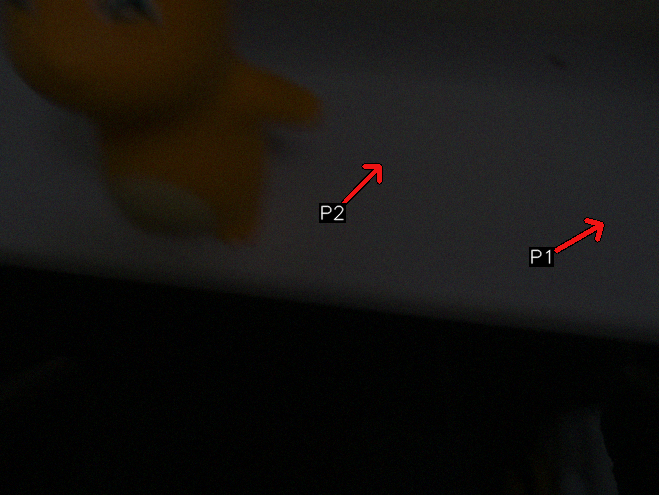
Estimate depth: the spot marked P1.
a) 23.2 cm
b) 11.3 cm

a

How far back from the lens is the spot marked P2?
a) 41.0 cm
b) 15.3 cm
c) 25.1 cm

c

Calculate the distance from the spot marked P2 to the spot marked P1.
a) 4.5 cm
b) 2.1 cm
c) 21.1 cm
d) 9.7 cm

d

